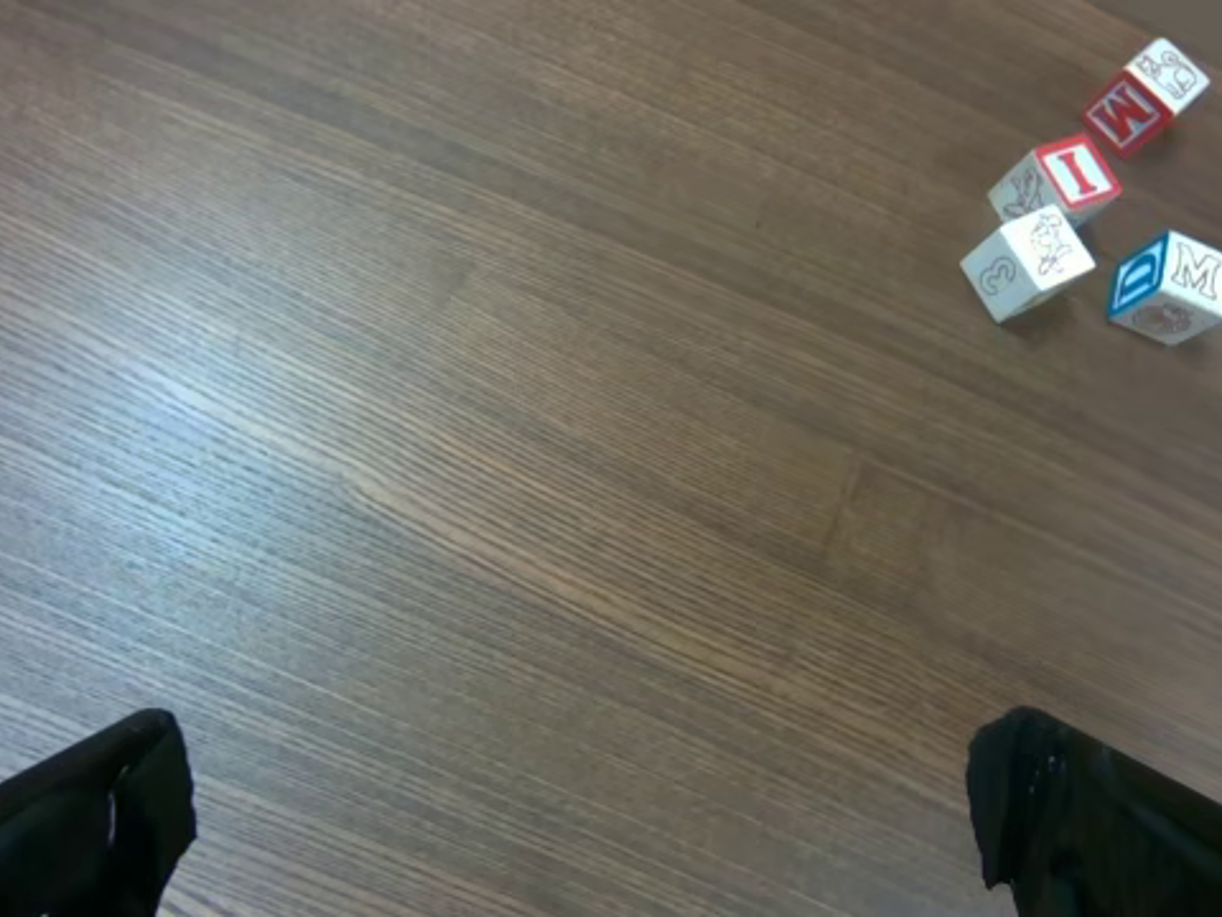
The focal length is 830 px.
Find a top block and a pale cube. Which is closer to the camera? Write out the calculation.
Top block: pixel (1162, 80), depth ~ 35.0 cm
Pale cube: pixel (1032, 258), depth ~ 31.3 cm
Depths: 31.3 < 35.0
Closer: pale cube
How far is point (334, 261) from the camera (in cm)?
29.7
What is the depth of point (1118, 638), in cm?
30.4
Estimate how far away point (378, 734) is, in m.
0.254
